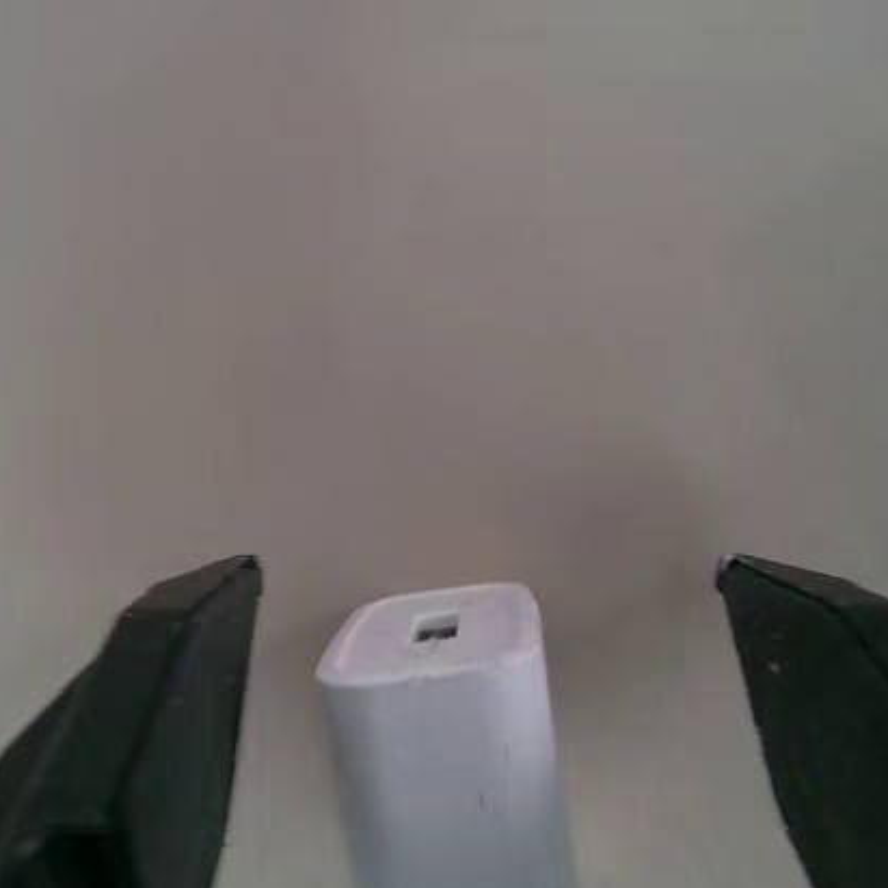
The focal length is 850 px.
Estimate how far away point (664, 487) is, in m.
0.12
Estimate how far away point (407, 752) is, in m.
0.09
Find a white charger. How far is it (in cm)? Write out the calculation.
Position in the image: (435, 675)
Edges: (349, 833), (563, 802)
Size in pixels = √((563 − 349)² + (833 − 802)²) = 216 px
True size ≈ 2.5 cm
Distance = focal length × true size ÷ size in pixels = 850 × 2.5 ÷ 216 = 9.8 cm
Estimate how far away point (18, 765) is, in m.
0.07
